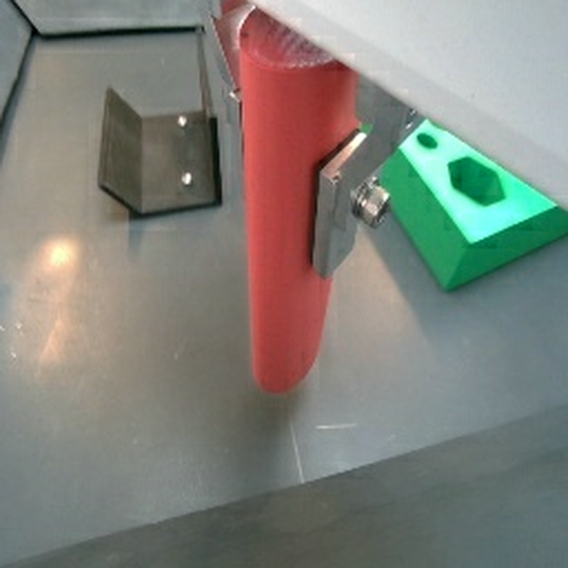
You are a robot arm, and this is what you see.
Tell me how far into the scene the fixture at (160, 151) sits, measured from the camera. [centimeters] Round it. 37 cm
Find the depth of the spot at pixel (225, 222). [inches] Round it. 13 in
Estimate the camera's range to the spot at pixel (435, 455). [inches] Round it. 9 in
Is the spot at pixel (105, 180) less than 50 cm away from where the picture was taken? yes
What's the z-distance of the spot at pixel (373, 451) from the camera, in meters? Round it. 0.24 m
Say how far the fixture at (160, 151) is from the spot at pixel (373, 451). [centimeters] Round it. 30 cm
